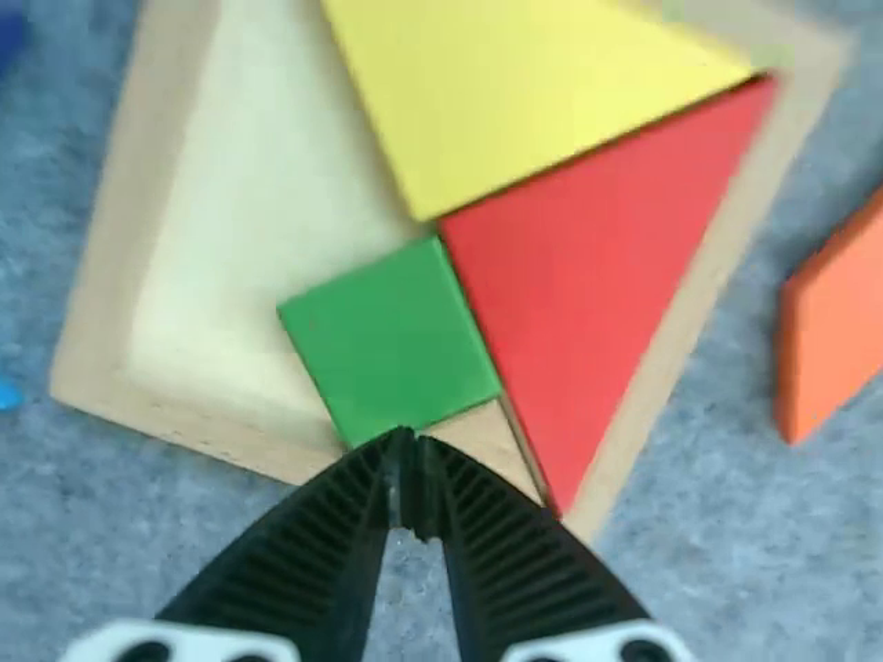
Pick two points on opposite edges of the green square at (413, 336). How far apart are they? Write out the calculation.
Real size ≈ 3.5 cm
Endpoints: (313, 380), (471, 312)
Apparent size = sqrt((471 - 313)^2 + (380 - 312)^2) = 172 px
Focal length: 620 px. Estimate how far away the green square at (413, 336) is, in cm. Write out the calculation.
Distance = focal length * real size / apparent size = 620 * 3.5 / 172 = 12.6 cm
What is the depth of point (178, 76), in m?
0.12
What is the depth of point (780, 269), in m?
0.13
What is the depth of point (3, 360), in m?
0.13
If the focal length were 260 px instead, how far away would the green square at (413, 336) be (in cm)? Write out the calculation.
Distance = focal length * real size / apparent size = 260 * 3.5 / 172 = 5.3 cm
